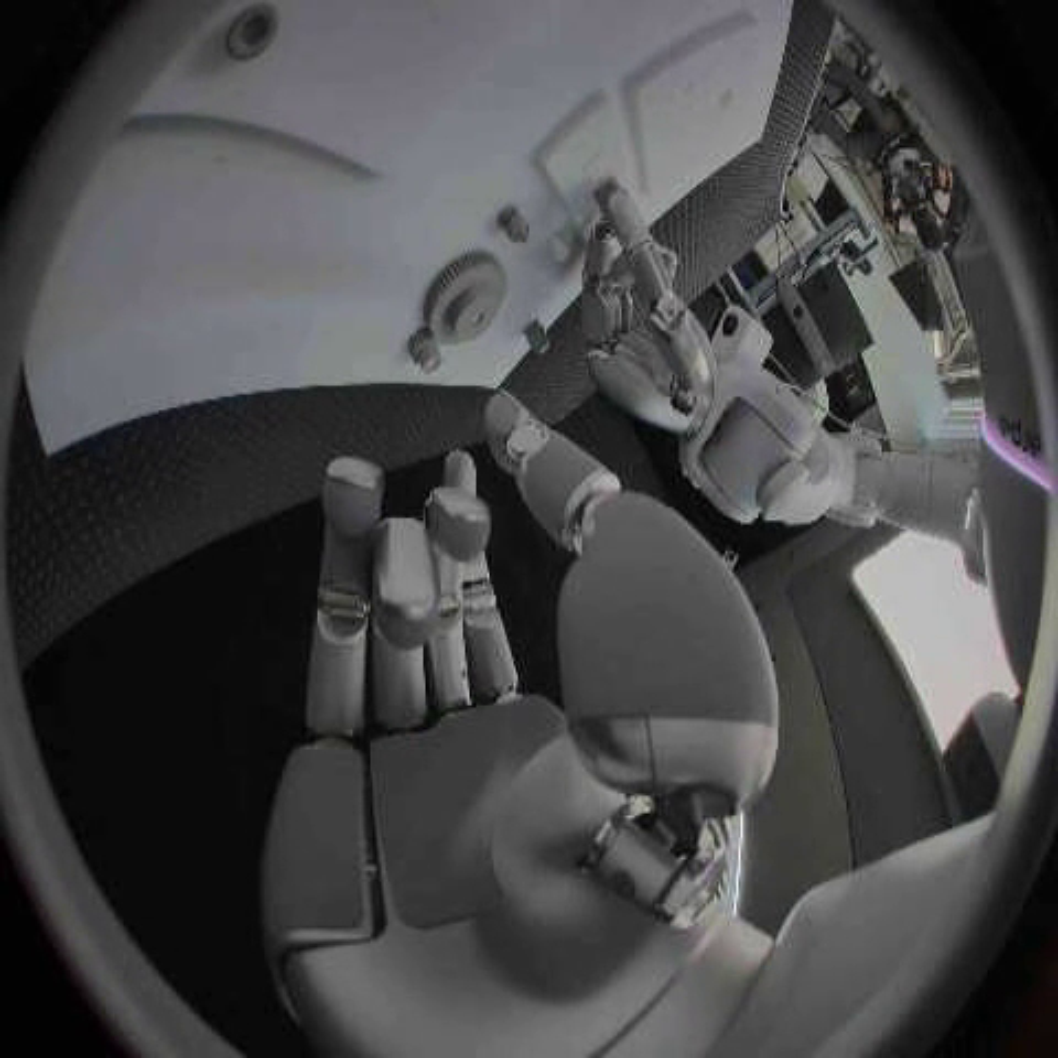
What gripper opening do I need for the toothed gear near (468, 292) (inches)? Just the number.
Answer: 2.1
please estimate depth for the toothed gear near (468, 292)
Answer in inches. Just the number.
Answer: 6.2
